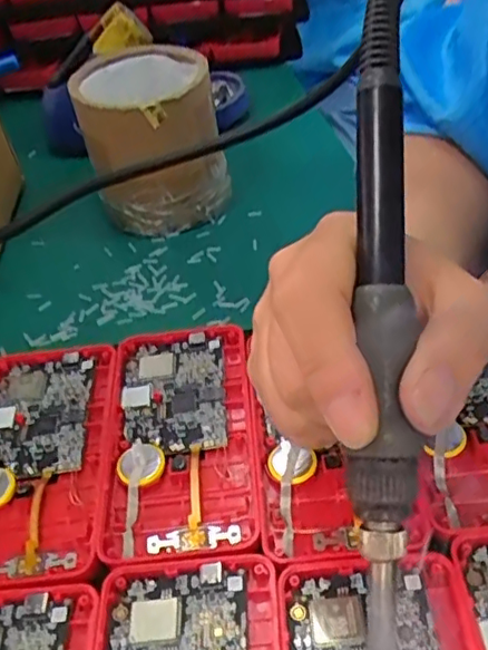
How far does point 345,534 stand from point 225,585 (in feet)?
0.157

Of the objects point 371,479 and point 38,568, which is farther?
point 38,568

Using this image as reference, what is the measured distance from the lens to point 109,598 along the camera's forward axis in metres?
0.224

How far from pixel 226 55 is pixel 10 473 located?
459mm

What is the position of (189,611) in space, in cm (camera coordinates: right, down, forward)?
(-1.9, 10.0, 22.1)

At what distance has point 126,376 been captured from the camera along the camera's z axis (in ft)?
1.005

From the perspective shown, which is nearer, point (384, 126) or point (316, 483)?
point (384, 126)

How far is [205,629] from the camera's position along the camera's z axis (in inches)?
8.45

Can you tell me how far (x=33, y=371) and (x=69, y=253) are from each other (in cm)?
12.3

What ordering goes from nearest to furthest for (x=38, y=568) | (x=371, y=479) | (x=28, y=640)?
(x=371, y=479) → (x=28, y=640) → (x=38, y=568)

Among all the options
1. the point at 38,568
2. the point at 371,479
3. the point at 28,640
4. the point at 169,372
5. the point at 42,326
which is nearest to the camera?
the point at 371,479

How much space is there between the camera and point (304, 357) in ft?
0.538

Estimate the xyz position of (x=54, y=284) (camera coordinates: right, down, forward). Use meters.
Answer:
(-0.118, -0.025, 0.405)

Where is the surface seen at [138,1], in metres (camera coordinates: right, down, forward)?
(-0.092, -0.284, 0.582)

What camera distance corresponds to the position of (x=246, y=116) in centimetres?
53.6

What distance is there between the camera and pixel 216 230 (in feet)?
1.390

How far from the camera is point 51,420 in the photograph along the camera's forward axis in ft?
0.960

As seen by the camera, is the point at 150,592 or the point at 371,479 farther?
the point at 150,592

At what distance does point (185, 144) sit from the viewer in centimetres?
39.7

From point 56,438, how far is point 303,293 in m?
0.166

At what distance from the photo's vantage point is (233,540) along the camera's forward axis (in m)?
0.243

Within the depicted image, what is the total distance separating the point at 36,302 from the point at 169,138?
12.6 centimetres

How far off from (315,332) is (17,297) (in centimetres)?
27.7
